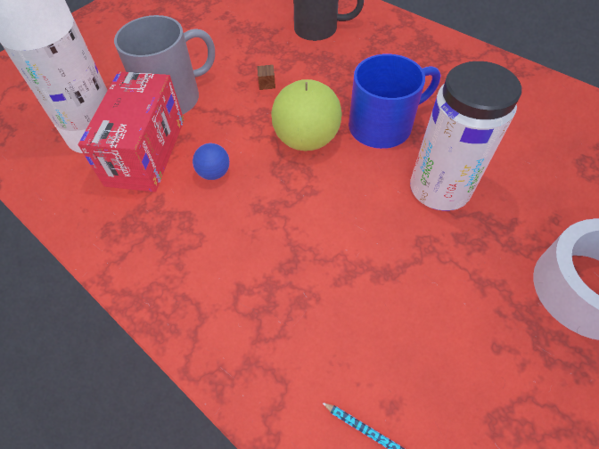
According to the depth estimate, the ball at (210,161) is 19 inches from the camera.
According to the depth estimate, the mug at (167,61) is 20 inches from the camera.
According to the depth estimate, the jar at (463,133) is 15 inches from the camera.
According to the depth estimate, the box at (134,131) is 18 inches from the camera.
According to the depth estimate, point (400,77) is 21 inches from the camera.
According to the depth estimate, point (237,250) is 18 inches from the camera.
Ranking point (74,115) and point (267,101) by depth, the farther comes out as point (267,101).
